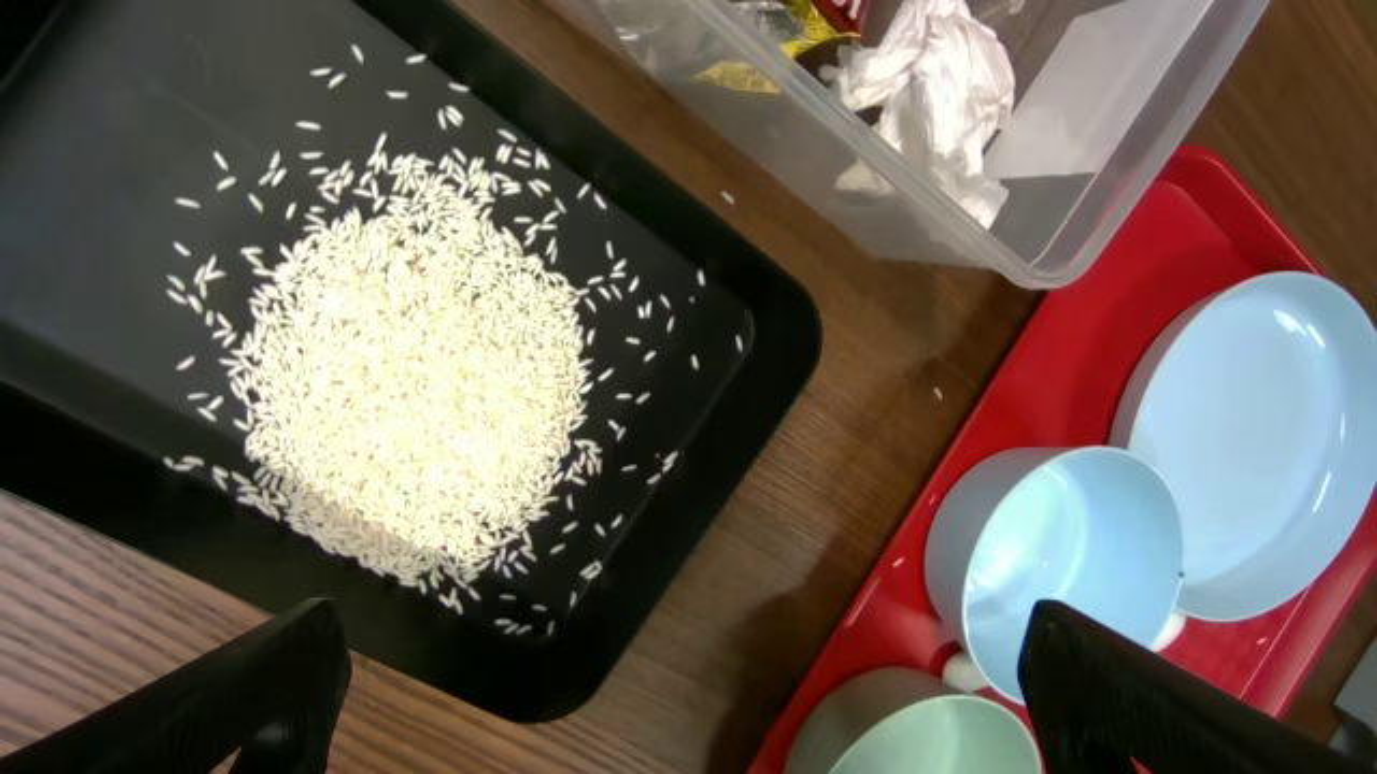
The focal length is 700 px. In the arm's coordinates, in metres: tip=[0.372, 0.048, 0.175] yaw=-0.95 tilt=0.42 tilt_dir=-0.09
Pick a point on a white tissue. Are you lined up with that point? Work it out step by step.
White tissue: at (934, 74)
Where the gripper would land: (555, 413)
Gap right in the image ≈ 0.124 m
Gap up in the image ≈ 0.120 m
Image right, in the arm's axes = (cos(yaw), sin(yaw)) = (cos(-0.95), sin(-0.95)) = (0.582, -0.813)
Image up, in the arm's axes = (-sin(yaw), cos(yaw)) = (0.813, 0.582)
Move = gap right × image right + gap up × image up = 0.124 × (0.582, -0.813) + 0.120 × (0.813, 0.582) = (0.170, -0.031) m
Target = tip + move = (0.372, 0.048) + (0.170, -0.031) = (0.542, 0.017) m
Distance to move = √(0.170² + (-0.031)²) = 0.173 m
Lined up (within 0.02 m)? 0.173 ≥ 0.02, so no
